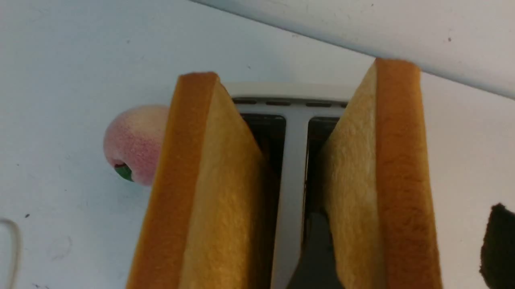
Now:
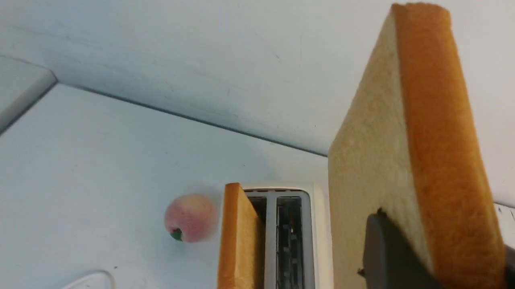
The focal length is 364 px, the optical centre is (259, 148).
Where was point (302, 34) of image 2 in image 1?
out of view
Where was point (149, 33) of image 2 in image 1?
out of view
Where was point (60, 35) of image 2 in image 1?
out of view
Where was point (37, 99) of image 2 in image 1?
out of view
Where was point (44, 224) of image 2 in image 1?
out of view
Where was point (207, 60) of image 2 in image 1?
out of view
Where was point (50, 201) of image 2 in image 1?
out of view
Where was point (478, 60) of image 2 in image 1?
out of view
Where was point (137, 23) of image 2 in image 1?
out of view
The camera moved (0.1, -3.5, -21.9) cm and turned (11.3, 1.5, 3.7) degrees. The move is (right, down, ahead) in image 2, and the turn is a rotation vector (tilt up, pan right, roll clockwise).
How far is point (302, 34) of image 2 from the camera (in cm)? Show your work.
Same point in image 1: out of view, so can't triangulate
Depth ≈ 46.9 cm
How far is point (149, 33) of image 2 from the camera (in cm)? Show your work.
Same point in image 1: out of view, so can't triangulate
Depth ≈ 53.5 cm
